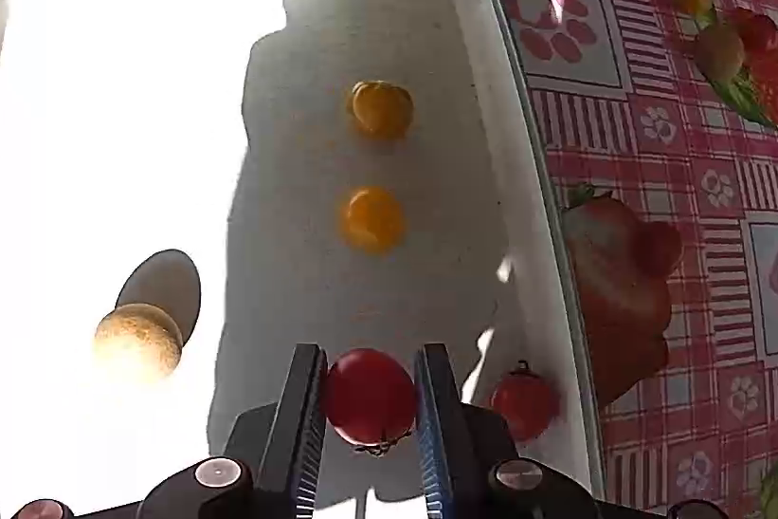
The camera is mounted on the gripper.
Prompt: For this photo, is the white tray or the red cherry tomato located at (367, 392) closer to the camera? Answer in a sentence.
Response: In the depth comparison of the white tray and the red cherry tomato located at (367, 392), the closer one is the red cherry tomato.

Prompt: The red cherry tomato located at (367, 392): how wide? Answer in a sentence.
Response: The real-world width of the red cherry tomato located at (367, 392) is close to 0.019m.

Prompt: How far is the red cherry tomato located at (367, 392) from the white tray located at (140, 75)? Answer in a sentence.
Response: The estimated distance from the white tray located at (140, 75) to the red cherry tomato located at (367, 392) is 0.150m.

